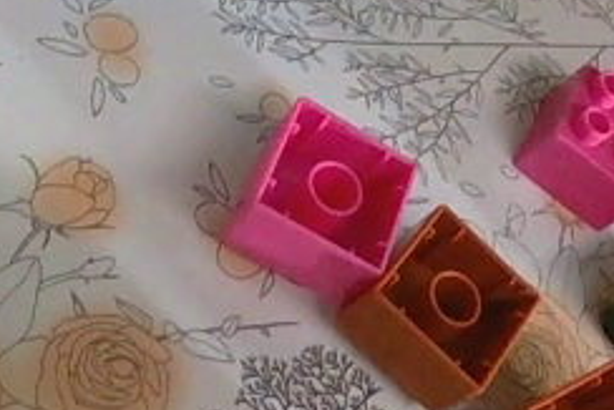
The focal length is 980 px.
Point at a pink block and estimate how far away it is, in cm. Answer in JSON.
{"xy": [315, 220], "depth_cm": 21.1}
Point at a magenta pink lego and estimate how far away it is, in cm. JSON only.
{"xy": [595, 144], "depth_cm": 25.7}
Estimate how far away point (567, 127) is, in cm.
25.8
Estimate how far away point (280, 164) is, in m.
0.22
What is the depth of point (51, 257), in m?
0.20
